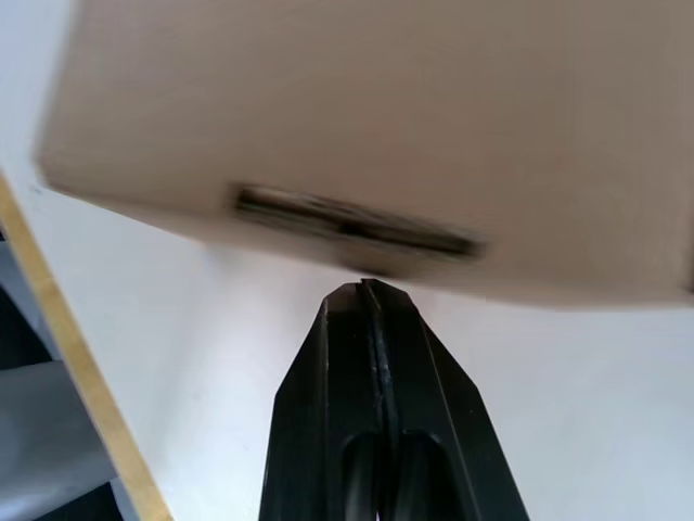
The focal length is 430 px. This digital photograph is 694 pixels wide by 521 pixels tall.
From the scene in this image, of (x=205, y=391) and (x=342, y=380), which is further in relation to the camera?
(x=205, y=391)

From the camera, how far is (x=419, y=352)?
67mm

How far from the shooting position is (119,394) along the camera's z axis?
13.4 centimetres

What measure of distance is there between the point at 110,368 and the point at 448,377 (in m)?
0.116

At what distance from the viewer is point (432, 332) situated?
7.2cm

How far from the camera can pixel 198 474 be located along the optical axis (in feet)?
0.428

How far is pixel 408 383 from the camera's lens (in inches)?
2.45

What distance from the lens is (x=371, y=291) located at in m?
0.081

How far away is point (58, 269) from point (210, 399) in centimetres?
6.4

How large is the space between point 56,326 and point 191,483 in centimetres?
6.5

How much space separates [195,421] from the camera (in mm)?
132

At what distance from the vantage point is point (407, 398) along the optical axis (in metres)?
0.060

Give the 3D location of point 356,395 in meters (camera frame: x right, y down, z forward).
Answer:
(0.002, 0.019, 0.061)

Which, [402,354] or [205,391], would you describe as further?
[205,391]

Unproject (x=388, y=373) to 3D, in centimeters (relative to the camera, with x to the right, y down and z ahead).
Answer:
(0.7, 1.7, 6.3)

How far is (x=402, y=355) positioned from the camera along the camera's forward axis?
2.60 inches

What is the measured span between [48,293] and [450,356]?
0.420 ft

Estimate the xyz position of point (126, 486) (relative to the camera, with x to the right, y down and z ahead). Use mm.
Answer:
(-65, 68, 128)
